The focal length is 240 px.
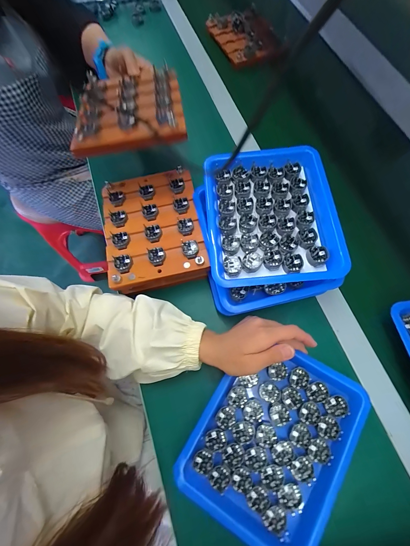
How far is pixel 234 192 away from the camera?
1.212 ft

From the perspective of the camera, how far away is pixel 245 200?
36.1cm

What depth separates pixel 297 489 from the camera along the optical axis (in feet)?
0.88

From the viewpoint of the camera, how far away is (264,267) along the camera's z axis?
1.063ft

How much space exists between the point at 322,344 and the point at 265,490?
0.20 meters

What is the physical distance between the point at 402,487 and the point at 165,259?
1.411 feet

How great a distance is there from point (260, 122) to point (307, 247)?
109.4 cm

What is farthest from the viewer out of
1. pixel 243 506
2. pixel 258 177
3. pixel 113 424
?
pixel 113 424

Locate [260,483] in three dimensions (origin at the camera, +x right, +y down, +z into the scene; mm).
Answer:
(69, 260, 275)

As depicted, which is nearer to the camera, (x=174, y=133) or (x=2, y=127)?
(x=174, y=133)

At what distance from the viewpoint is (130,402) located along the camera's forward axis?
17.91 inches

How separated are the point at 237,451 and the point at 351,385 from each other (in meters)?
0.17

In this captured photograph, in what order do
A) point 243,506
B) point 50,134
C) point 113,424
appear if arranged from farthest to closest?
1. point 50,134
2. point 113,424
3. point 243,506

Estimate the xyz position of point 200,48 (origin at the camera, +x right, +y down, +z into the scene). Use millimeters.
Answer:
(-11, -878, 998)

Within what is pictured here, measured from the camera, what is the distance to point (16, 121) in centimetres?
47.8

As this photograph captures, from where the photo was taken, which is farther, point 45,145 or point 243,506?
point 45,145

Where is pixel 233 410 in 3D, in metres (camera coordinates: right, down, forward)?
(0.039, 0.186, 0.310)

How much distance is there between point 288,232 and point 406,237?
1387 millimetres

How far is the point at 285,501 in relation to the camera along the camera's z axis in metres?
0.27

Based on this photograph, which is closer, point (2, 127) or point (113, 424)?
point (113, 424)

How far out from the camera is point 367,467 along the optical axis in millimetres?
314

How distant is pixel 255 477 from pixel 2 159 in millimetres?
730

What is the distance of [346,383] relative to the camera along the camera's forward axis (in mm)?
298
